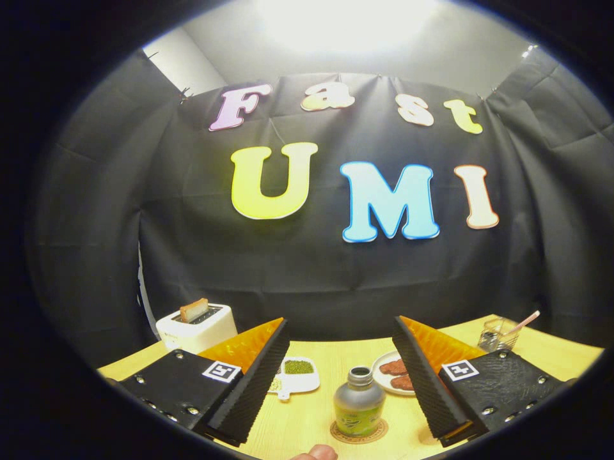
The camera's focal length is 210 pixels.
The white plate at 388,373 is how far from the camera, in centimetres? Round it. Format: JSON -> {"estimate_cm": 30}
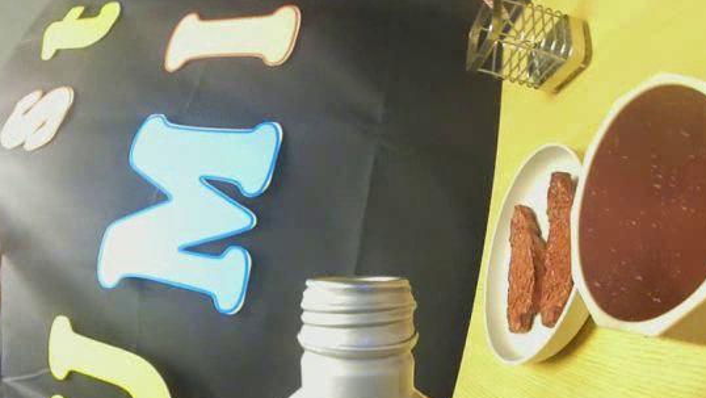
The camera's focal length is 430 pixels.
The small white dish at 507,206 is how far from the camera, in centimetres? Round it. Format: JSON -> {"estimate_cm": 42}
